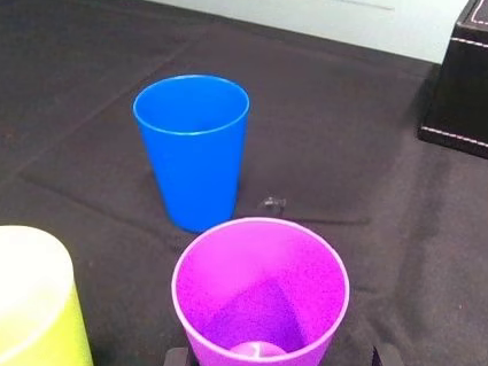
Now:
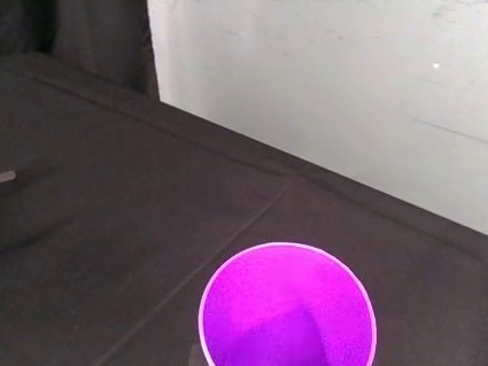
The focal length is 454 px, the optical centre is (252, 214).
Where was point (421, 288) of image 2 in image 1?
[330, 85]
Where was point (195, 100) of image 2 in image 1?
hidden
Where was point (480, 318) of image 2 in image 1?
[381, 99]
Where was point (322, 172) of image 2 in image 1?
[234, 21]
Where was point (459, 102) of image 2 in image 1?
out of view
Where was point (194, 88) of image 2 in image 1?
hidden
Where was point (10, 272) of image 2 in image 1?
out of view
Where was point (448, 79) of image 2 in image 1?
out of view
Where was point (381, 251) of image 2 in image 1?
[293, 66]
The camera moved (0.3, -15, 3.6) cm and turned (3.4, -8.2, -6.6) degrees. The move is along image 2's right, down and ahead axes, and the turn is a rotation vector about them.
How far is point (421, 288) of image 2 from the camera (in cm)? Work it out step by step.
Same point in image 1: (330, 85)
Lens distortion: small
Without the rotation = (330, 85) rotated by (-3.4, 8.2, 6.6) degrees = (411, 123)
Disparity in y = 123 − 288 = -165 px
Pixels from centre = 123 − 214 = -91 px
Depth = (focal length × move down − pixels from centre × move ahead) / disparity = (454 × (-15) − (-91) × 3.6) / (-165) = (-6810 − (-327.6)) / (-165) = -6482.4 / (-165) = 39.3 cm
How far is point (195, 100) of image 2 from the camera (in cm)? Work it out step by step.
Same point in image 1: hidden, so can't triangulate
Depth ≈ 101.5 cm
